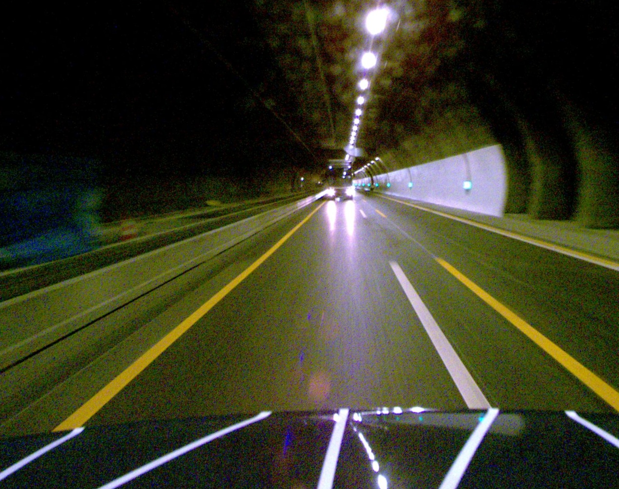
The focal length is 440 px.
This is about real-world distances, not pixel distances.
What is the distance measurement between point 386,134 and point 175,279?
3501 cm

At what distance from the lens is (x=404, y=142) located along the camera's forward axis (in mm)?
35979

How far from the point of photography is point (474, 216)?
59.8 ft

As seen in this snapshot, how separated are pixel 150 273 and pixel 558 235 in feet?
34.2

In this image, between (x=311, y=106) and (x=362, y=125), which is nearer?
(x=311, y=106)

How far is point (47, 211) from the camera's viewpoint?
402 inches

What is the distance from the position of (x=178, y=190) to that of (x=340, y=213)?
10525mm

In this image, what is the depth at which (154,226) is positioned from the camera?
19440 millimetres

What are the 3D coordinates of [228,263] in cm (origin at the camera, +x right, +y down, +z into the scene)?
(-171, 38, 977)

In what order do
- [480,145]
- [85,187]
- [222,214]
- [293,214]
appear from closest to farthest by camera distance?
[85,187]
[480,145]
[293,214]
[222,214]

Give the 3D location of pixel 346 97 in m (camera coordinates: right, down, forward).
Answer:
(2.74, -10.67, 31.03)

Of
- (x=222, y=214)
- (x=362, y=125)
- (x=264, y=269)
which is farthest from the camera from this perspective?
(x=362, y=125)

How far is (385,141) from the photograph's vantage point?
4428 cm

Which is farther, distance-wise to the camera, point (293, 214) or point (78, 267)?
point (293, 214)

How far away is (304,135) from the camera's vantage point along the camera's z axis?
54.5 meters

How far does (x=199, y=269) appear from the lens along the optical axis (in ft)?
29.7

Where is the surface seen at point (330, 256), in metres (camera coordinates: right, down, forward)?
(0.52, 0.24, 10.40)

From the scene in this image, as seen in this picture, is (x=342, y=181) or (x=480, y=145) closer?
(x=480, y=145)

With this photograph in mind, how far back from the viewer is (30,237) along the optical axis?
968 cm

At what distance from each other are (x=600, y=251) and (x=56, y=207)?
12.0m

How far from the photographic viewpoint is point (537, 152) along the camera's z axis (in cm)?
1401

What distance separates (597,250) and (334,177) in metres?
35.0

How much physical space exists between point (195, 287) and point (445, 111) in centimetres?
1682
